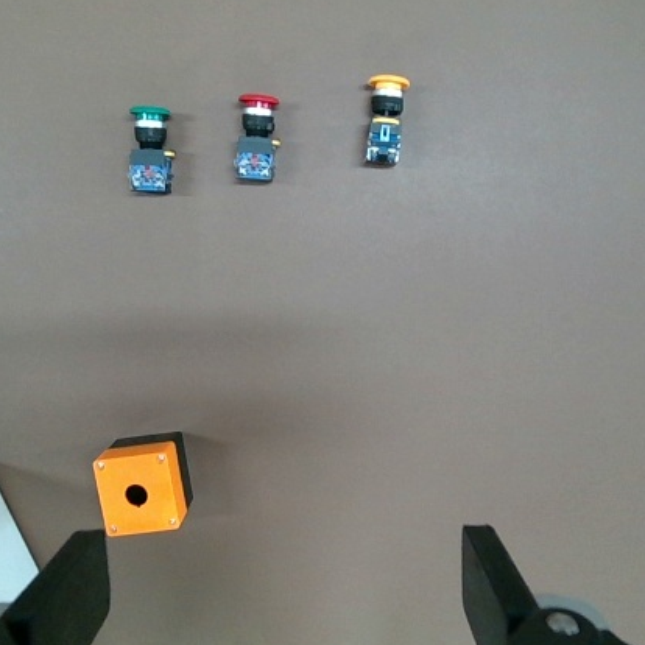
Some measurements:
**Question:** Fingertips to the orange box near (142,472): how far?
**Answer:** 444 mm

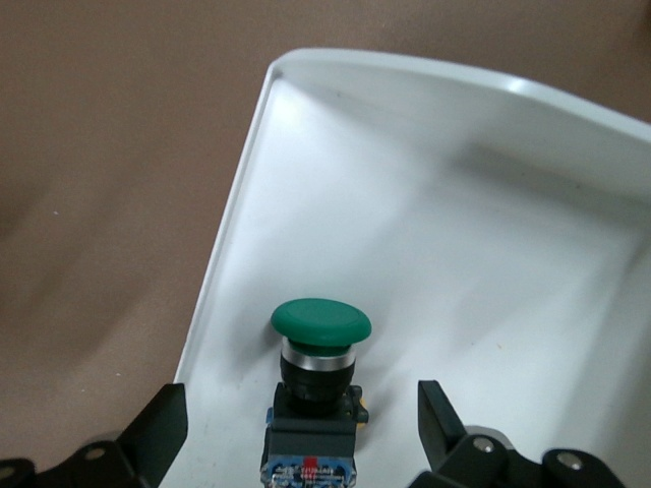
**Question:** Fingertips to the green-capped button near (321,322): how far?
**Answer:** 33 mm

